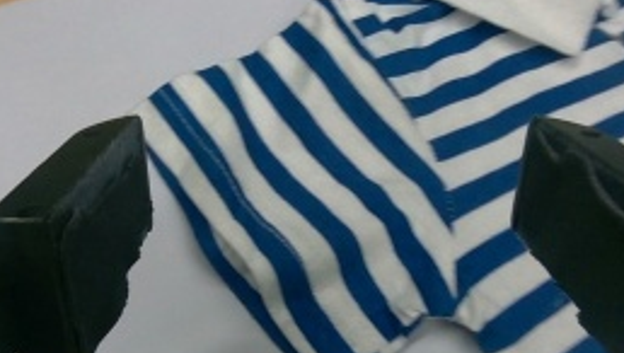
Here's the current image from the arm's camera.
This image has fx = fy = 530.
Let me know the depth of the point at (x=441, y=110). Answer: Approx. 19.3 centimetres.
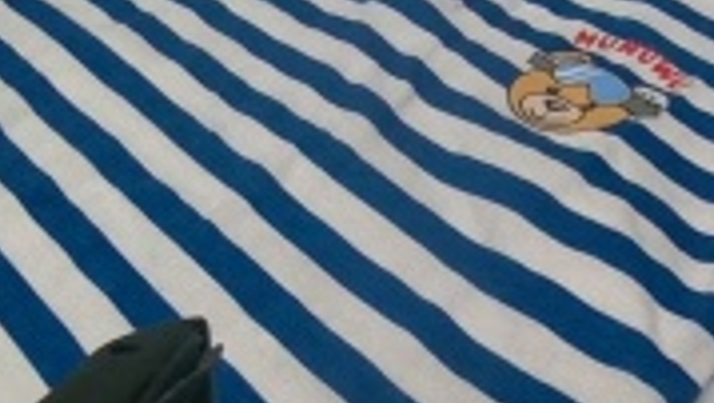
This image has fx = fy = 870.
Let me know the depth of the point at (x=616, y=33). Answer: Approx. 23.7 centimetres.
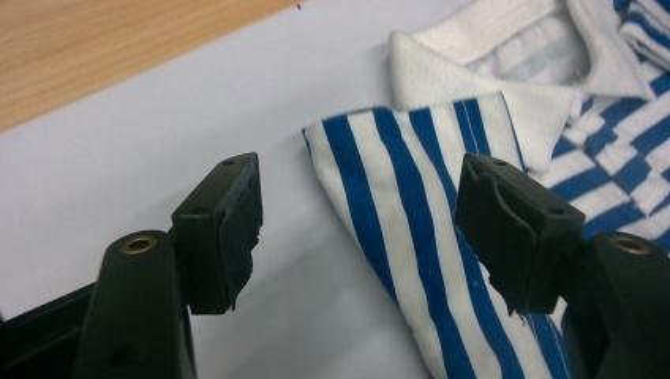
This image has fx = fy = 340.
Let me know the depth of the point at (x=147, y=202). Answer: Approx. 12.6 centimetres.
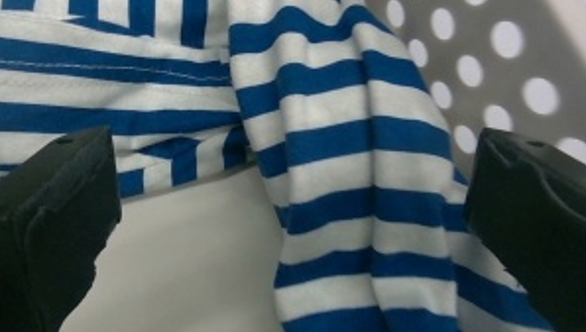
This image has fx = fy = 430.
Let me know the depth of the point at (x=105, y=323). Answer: Approx. 14.0 centimetres.
